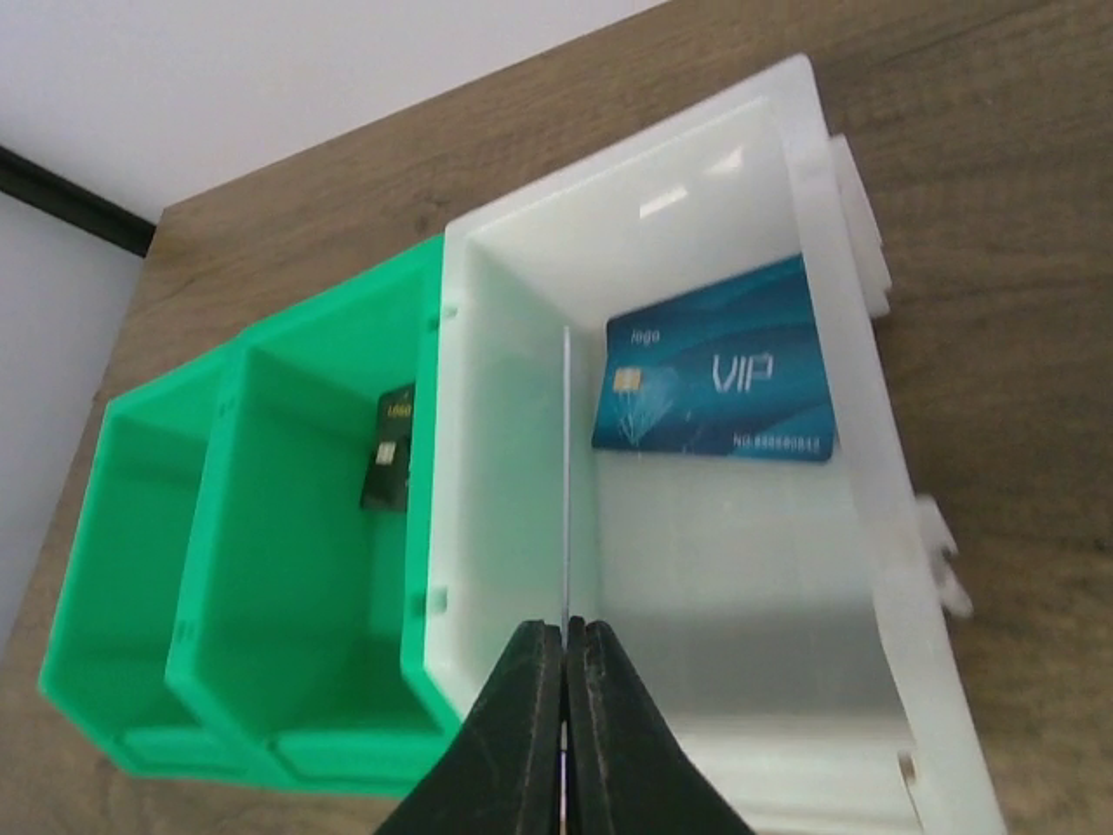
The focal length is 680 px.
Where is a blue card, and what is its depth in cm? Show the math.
Pixel: (717, 373)
Edges: (712, 454), (723, 280)
Span in pixels = √((723 − 712)² + (454 − 280)²) = 174 px
True span ≈ 6.3 cm
Distance from the camera = focal length × true span ÷ span in pixels = 680 × 6.3 ÷ 174 = 24.6 cm
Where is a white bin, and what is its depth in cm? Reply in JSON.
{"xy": [767, 595], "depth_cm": 20.6}
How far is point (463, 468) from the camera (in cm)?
19.4
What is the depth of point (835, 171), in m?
0.16
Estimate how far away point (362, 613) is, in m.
0.30
